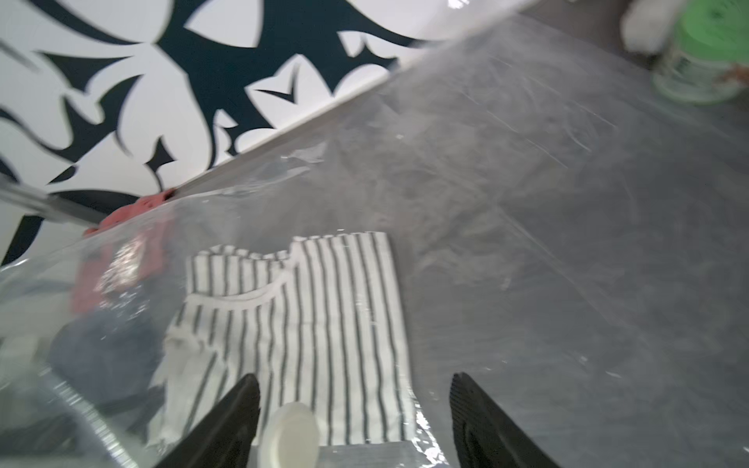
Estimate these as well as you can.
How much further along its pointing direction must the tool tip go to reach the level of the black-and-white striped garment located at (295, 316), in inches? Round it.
7 in along the approach axis.
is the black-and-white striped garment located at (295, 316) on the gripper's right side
No.
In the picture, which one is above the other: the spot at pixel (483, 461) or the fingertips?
The fingertips appear above the spot at pixel (483, 461) in the picture.
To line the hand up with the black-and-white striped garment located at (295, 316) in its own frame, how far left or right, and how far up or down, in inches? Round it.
It's 3 in to the left and 6 in down in the gripper's frame.
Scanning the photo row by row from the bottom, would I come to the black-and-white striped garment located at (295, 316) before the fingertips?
No.
